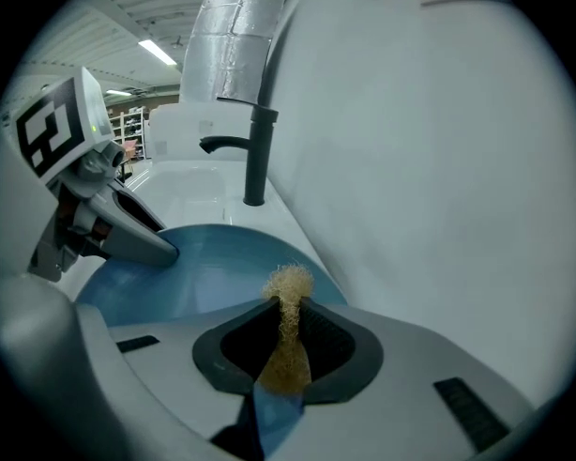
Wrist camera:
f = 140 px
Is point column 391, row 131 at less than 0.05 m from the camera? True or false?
False.
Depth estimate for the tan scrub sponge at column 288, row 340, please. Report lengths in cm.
Roughly 9.9 cm.
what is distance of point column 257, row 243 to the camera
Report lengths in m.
Roughly 0.158 m.
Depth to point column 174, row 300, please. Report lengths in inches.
Roughly 4.3 in.
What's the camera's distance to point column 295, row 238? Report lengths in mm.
Roughly 211 mm.
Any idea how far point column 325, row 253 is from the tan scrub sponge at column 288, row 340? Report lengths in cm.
Roughly 14.3 cm.
